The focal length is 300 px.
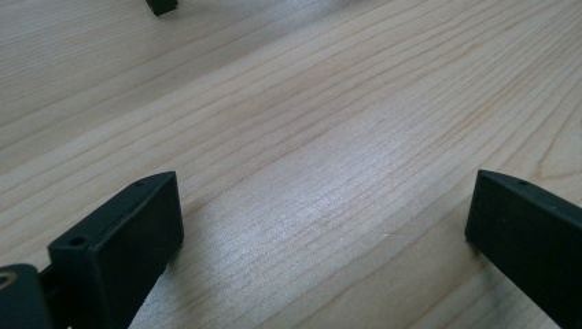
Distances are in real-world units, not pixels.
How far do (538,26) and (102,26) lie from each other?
0.778 feet

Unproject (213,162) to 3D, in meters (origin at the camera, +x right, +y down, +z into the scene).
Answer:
(-0.032, -0.001, 0.123)

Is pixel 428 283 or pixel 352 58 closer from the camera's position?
pixel 428 283

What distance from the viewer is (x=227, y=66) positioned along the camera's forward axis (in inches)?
5.69

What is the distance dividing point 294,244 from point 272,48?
0.096m

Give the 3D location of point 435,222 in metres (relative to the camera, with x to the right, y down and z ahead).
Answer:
(0.054, 0.022, 0.112)

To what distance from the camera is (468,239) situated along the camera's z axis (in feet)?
0.303

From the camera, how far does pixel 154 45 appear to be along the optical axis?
0.505 ft

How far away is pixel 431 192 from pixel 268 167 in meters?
0.066

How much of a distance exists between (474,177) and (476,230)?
42 mm

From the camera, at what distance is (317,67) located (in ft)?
0.467

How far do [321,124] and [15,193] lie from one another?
0.130m

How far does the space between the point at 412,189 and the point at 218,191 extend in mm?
76

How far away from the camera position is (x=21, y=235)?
0.113 metres

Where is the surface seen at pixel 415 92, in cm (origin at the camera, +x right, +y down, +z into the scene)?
(5.8, -3.4, 13.8)

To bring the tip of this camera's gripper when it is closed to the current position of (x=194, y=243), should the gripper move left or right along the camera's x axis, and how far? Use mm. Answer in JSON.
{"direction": "left", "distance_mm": 41}

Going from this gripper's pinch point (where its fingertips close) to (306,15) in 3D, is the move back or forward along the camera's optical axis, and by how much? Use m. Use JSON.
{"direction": "forward", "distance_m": 0.045}

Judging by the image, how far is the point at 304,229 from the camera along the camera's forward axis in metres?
0.111

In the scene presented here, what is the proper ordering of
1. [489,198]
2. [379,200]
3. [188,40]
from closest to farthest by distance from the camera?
1. [489,198]
2. [379,200]
3. [188,40]

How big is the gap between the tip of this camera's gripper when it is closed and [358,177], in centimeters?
1.8

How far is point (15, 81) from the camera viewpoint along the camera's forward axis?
0.491 feet

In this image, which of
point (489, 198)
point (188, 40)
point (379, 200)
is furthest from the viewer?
point (188, 40)

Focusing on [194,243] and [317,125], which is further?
[317,125]

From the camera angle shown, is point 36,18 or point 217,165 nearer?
point 217,165

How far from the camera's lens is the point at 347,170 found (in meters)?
0.119

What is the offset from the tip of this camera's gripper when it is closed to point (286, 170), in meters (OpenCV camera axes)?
(-0.012, -0.005, 0.006)

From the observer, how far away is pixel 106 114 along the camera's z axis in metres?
0.134
